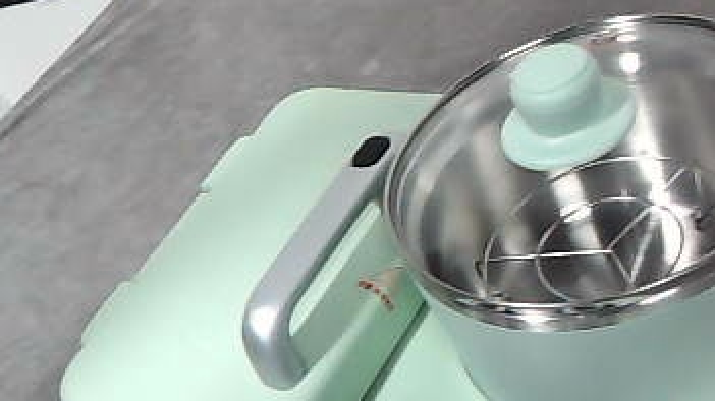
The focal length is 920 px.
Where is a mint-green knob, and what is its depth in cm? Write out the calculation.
Pixel: (573, 115)
Opposite edges: (512, 100), (631, 118)
Size in pixels = sqrt((631 - 512)^2 + (118 - 100)^2) = 120 px
True size ≈ 4.2 cm
Distance = focal length * true size / size in pixels = 920 * 4.2 / 120 = 32.2 cm
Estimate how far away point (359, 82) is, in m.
0.717
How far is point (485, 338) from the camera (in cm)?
34.9
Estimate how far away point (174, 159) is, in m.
0.767
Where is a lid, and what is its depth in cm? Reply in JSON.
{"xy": [606, 212], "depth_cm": 40.2}
